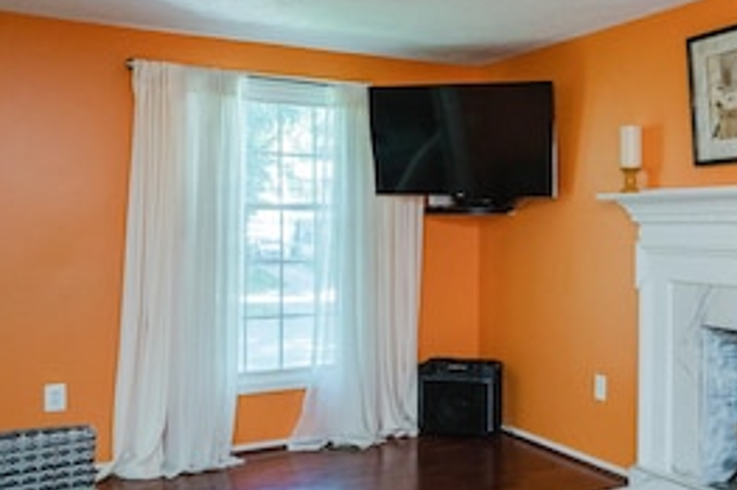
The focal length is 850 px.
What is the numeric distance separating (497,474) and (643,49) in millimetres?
2173

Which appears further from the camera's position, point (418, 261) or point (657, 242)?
point (418, 261)

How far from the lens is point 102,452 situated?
440cm

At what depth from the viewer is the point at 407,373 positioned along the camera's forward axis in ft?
16.2

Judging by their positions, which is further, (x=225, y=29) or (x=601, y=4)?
(x=225, y=29)

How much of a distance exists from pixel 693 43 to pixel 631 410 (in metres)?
1.74

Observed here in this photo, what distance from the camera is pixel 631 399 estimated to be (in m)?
3.96

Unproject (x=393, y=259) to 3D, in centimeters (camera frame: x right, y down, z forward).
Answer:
(17, 8, 485)

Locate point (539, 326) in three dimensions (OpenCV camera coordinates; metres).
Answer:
(0.97, 0.45, 4.68)

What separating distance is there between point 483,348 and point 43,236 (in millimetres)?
2492

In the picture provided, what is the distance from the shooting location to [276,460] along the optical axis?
14.9 ft

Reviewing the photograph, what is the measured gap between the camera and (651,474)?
3.70 m

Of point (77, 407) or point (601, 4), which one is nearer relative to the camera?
point (601, 4)

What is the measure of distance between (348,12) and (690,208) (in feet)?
5.83

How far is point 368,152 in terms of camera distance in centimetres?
476

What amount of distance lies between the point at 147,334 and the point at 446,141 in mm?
1772

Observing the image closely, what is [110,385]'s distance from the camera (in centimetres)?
441

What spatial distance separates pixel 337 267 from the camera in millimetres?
4768

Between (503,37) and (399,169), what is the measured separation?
90 centimetres

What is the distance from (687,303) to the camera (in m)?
3.58

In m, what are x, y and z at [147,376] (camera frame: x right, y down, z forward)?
(-1.03, 0.63, 4.36)
